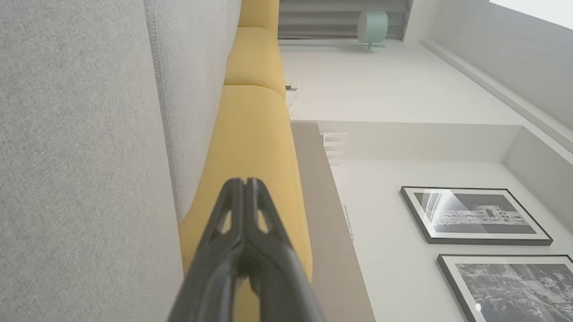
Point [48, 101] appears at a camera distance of 189 millimetres.
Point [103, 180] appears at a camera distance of 262 millimetres.
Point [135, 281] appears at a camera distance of 338 millimetres.
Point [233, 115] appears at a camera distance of 1433 millimetres.
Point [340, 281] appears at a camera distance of 1189 millimetres.
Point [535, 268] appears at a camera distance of 1640 millimetres.
